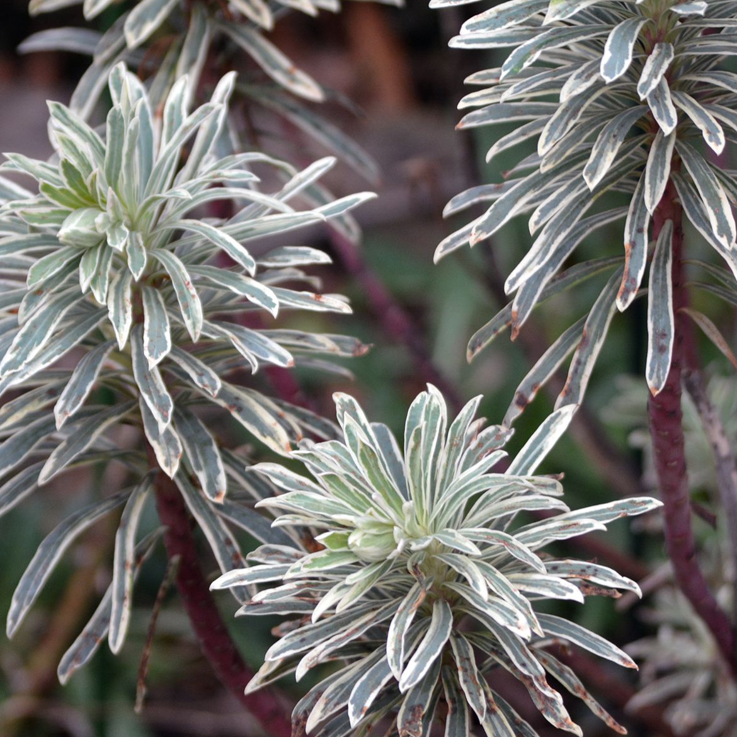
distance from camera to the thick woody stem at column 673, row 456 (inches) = 16.9
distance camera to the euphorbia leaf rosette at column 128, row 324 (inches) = 16.0
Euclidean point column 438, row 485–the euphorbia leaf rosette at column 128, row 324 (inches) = 3.5
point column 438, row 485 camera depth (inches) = 15.9
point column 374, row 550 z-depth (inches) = 15.3
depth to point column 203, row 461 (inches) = 17.0
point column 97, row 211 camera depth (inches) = 16.5
